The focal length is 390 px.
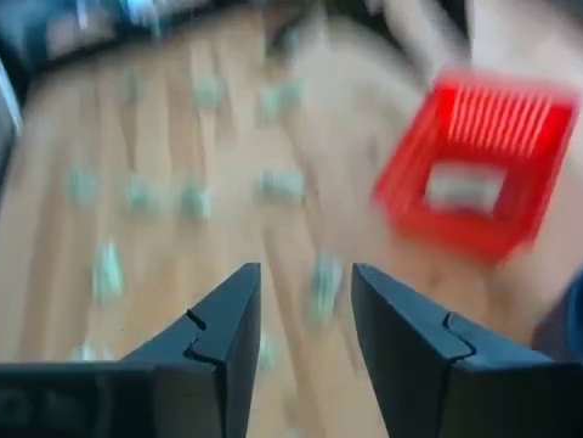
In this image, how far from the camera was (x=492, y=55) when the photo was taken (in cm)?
44.6

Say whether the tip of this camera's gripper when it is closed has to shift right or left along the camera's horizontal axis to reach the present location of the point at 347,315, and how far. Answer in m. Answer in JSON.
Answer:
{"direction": "right", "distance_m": 0.038}

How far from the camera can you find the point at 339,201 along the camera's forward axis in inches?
14.86

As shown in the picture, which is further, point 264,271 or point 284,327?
point 264,271

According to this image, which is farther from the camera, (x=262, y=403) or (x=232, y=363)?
(x=262, y=403)

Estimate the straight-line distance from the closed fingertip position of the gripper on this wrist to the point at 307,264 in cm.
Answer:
23.8

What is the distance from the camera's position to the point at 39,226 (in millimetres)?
442

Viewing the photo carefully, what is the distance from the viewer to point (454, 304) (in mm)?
303

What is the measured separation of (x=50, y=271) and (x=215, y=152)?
0.216m

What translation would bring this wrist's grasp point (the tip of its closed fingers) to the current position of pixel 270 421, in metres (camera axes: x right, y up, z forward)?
(-0.022, -0.127, 0.173)

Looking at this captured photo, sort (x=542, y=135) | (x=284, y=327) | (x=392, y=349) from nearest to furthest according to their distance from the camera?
(x=392, y=349) < (x=284, y=327) < (x=542, y=135)

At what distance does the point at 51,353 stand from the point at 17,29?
0.540m

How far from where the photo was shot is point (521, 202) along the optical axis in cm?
33.3

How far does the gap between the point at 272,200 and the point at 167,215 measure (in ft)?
0.375

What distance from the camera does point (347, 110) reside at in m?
0.445

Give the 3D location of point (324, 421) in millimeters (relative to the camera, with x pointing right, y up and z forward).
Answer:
(23, -141, 275)

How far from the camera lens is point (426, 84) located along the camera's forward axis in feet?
1.452

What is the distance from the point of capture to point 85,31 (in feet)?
2.165

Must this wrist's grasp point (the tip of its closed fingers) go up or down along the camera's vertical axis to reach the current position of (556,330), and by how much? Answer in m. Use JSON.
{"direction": "down", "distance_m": 0.042}

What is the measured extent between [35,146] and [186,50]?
25.7cm

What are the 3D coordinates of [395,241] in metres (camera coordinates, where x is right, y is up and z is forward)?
(0.089, -0.019, 0.342)

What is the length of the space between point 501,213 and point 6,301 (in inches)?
18.81

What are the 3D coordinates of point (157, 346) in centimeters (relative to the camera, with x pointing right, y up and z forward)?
(-2.1, -2.0, 6.2)

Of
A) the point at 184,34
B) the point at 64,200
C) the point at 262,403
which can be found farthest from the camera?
the point at 184,34

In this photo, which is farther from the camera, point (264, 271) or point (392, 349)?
point (264, 271)

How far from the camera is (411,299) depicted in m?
0.084

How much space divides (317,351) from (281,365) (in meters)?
0.030
